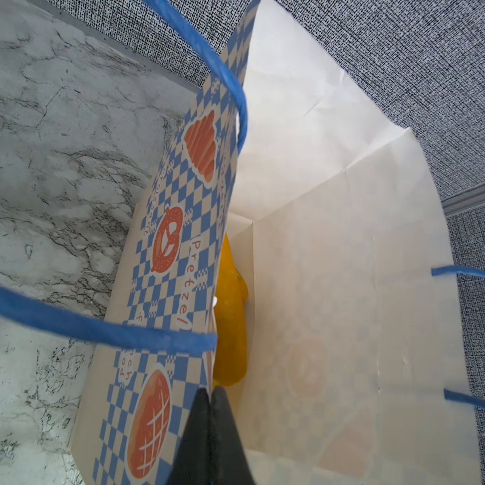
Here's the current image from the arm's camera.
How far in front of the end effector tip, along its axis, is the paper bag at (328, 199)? Around 0.187 metres
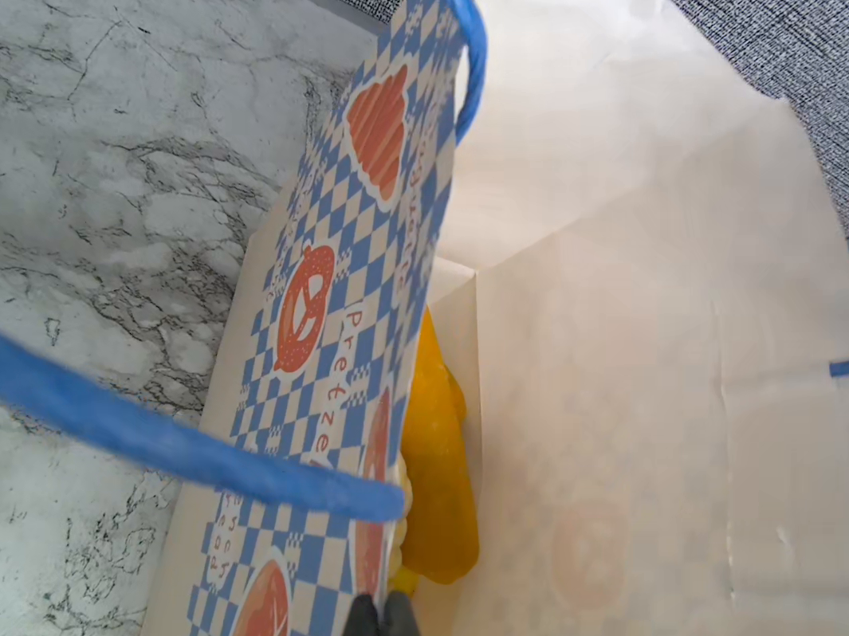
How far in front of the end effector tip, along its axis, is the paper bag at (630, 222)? Around 0.169 metres
